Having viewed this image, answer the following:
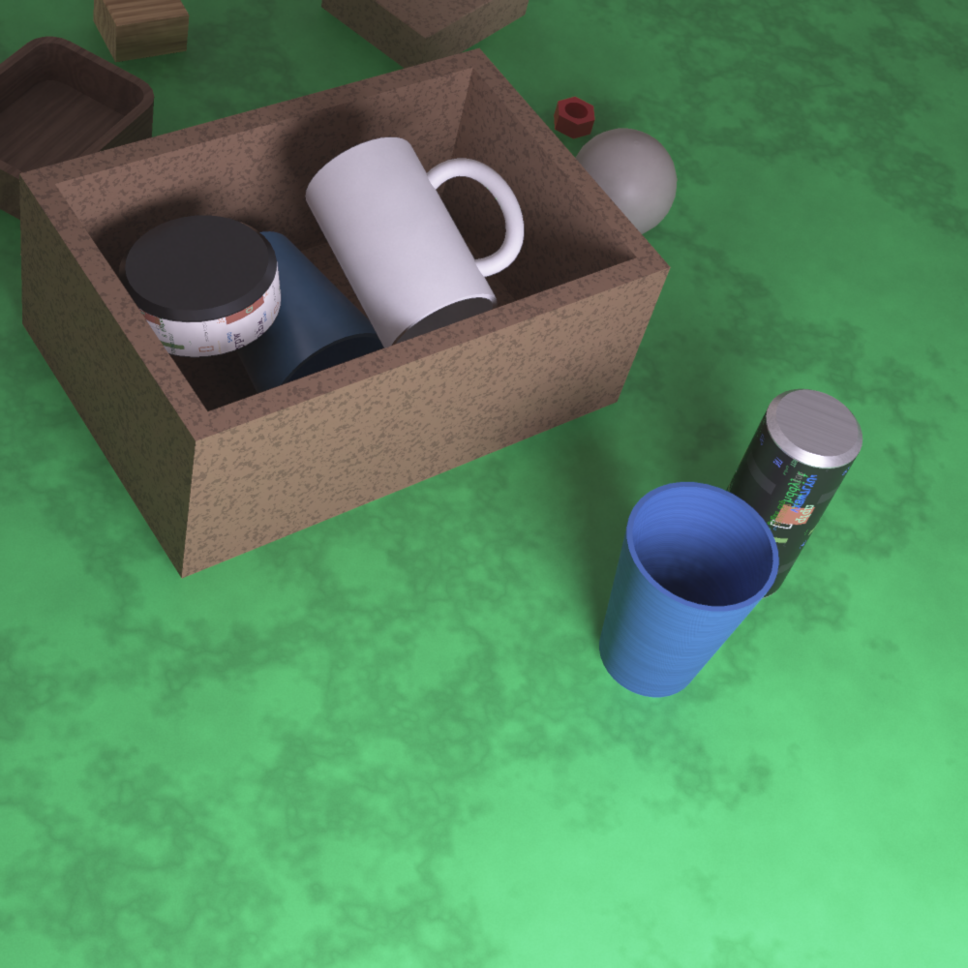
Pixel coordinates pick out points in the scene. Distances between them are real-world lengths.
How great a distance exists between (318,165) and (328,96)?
4.6cm

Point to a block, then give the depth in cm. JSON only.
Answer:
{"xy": [141, 27], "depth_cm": 116.5}

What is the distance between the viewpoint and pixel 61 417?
3.255ft

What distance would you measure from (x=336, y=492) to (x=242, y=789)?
0.179m

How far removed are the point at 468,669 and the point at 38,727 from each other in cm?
22.7

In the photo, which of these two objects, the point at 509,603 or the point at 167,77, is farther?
the point at 167,77

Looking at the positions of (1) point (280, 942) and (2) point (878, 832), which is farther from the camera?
(2) point (878, 832)

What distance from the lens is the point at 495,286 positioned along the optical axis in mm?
1118

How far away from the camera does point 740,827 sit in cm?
91.7

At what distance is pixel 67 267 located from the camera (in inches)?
36.29

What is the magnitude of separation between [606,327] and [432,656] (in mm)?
215

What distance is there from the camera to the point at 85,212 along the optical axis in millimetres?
965

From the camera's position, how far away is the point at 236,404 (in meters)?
0.868

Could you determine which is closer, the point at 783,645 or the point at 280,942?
the point at 280,942

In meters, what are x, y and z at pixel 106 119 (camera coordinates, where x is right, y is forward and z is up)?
(-0.246, 1.141, 0.238)

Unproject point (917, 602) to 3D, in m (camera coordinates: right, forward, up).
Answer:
(0.256, 1.032, -0.070)

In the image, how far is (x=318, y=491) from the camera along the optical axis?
955 mm

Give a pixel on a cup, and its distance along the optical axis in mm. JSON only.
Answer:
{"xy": [696, 566], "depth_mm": 952}

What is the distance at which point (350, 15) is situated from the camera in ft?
4.070
